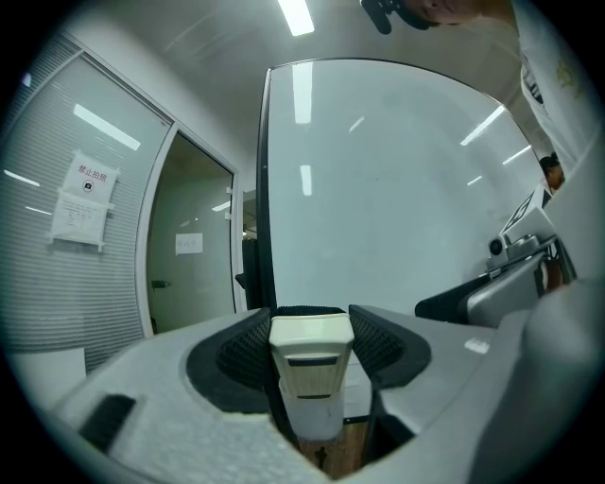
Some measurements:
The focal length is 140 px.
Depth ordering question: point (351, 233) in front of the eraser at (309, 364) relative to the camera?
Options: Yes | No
No

